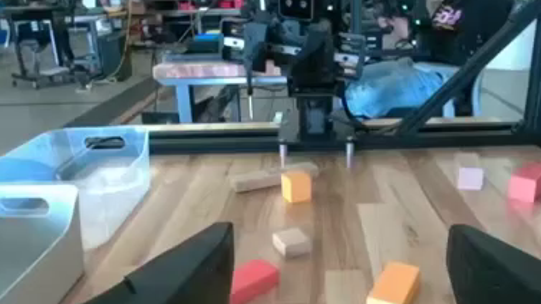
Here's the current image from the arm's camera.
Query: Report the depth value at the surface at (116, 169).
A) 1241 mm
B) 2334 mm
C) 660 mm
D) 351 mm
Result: C) 660 mm
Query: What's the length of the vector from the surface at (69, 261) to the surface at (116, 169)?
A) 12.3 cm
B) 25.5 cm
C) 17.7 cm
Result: B) 25.5 cm
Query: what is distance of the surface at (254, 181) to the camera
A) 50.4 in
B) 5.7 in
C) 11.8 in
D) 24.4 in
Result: D) 24.4 in
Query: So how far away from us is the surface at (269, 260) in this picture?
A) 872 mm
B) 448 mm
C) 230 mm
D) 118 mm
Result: B) 448 mm
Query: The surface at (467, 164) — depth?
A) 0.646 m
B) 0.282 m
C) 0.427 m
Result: A) 0.646 m
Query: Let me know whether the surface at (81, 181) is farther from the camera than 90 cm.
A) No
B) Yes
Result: A) No
